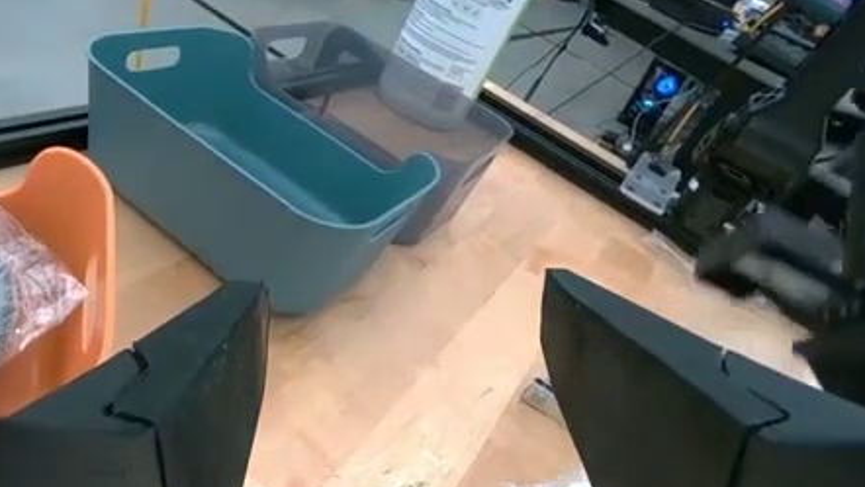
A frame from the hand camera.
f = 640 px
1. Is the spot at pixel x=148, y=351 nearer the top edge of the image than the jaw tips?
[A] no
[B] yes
[A]
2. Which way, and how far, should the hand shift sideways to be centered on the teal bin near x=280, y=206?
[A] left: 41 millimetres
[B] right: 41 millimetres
[A]
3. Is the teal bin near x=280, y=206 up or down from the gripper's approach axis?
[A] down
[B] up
[A]
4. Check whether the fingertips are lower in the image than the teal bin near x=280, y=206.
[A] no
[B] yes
[B]
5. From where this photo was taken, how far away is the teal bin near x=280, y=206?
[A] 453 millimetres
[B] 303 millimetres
[B]
